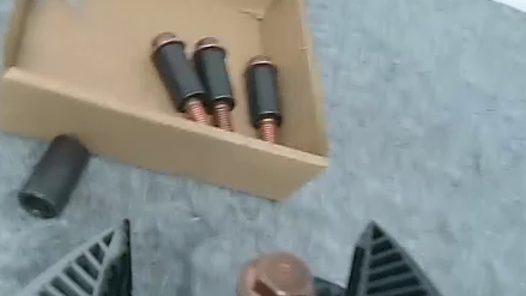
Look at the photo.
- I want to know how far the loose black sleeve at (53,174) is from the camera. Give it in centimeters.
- Close to 22.8 centimeters.
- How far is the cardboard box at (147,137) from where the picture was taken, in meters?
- The depth is 0.245 meters.
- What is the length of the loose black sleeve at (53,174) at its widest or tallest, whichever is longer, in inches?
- About 1.5 inches, I think.
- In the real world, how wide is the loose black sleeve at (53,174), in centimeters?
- I'd say 1.9 centimeters.
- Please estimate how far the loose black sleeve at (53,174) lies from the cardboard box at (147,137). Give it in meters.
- roughly 0.045 meters
